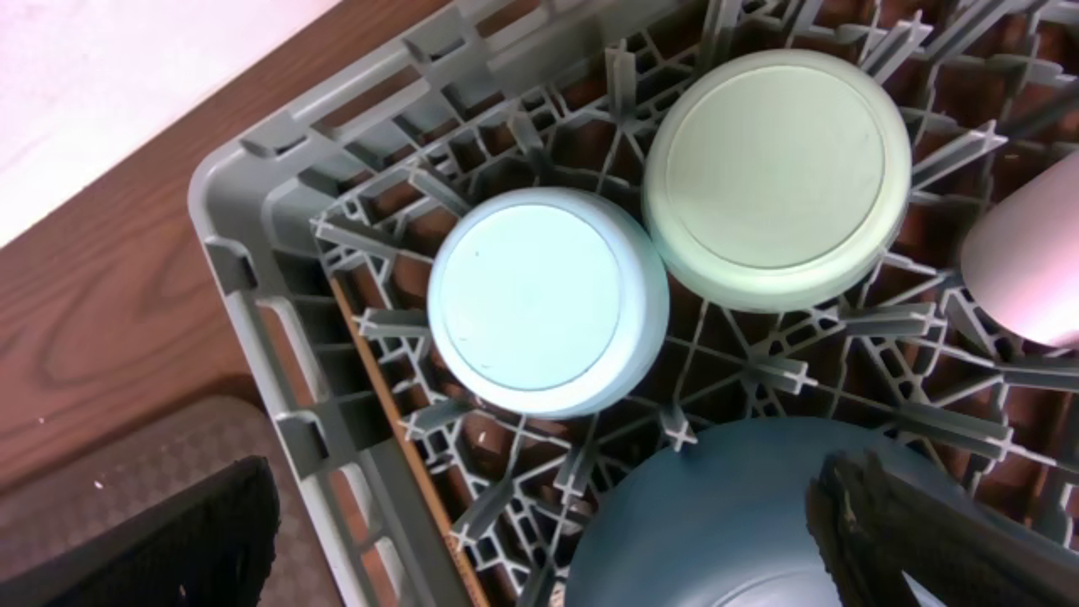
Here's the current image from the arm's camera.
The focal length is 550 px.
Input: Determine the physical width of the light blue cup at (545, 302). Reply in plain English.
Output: About 0.11 meters across.
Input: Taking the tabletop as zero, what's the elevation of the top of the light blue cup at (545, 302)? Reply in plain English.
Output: It reaches 0.10 meters.
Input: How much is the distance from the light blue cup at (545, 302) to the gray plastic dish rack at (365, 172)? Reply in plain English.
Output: Just about 0.18 meters.
